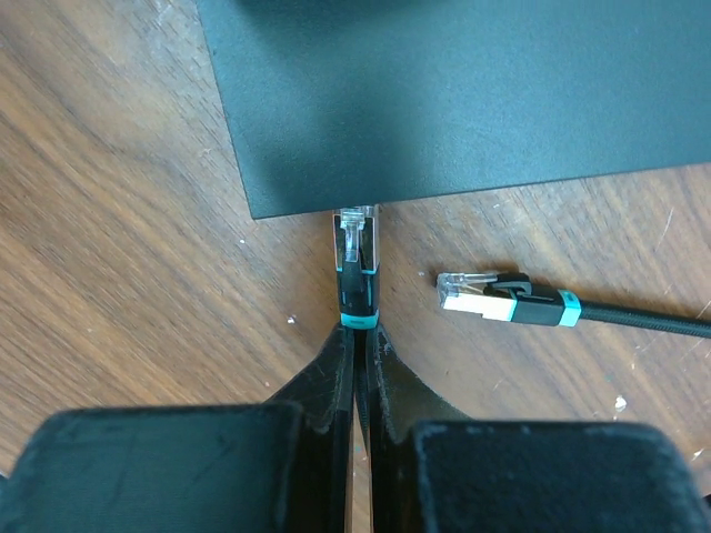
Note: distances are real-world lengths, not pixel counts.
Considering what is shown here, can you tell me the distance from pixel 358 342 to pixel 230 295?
0.165 feet

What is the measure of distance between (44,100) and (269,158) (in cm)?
7.3

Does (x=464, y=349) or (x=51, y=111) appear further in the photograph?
(x=464, y=349)

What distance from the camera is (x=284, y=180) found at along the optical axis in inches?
3.94

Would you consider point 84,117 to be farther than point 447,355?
No

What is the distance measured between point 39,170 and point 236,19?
86 mm

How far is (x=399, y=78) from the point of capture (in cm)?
9.0

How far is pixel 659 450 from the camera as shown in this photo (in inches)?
1.27

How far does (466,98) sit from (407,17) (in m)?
0.020

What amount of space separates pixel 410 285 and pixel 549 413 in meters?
0.079

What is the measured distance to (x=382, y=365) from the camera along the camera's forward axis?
0.334 ft

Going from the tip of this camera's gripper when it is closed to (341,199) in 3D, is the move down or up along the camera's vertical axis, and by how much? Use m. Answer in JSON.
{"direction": "up", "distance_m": 0.035}

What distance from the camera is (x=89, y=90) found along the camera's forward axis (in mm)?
118

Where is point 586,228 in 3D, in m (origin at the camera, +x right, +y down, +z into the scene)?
(0.068, -0.014, 0.133)

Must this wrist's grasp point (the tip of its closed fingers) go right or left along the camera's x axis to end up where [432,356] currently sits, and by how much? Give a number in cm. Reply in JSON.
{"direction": "right", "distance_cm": 2.6}

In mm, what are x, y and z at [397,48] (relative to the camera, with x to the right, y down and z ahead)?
(7, -45, 87)

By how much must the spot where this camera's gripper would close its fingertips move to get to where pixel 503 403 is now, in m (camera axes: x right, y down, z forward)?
(0.054, 0.032, 0.016)

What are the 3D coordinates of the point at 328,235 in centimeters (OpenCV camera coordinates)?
(-1.1, -1.2, 13.6)

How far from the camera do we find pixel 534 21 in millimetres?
87

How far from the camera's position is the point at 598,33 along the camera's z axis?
88mm

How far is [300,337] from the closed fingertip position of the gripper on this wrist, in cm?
2.2

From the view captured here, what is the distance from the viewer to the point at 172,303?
0.148 metres

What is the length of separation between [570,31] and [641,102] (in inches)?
0.90

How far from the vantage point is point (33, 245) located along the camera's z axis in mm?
139

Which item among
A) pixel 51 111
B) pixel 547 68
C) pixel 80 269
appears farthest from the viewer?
pixel 80 269

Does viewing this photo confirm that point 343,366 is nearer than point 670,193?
Yes

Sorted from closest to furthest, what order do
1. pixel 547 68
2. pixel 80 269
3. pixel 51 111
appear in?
pixel 547 68 < pixel 51 111 < pixel 80 269
